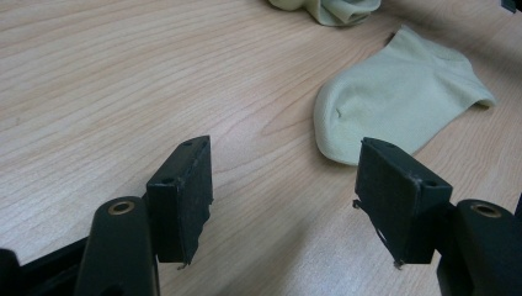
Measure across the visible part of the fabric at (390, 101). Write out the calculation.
Physical size ~ 6.8 cm
Opposite edges: (364, 62), (421, 145)
Size in the image = sqrt((421 - 364)**2 + (145 - 62)**2) = 101 px
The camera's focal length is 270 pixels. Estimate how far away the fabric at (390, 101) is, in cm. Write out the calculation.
Depth = focal length * physical size / size in the image = 270 * 6.8 / 101 = 18.2 cm
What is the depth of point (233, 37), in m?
0.175
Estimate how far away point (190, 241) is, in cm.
7.4
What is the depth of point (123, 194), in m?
0.105
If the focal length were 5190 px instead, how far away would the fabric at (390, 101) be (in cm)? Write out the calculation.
Depth = focal length * physical size / size in the image = 5190 * 6.8 / 101 = 349.4 cm
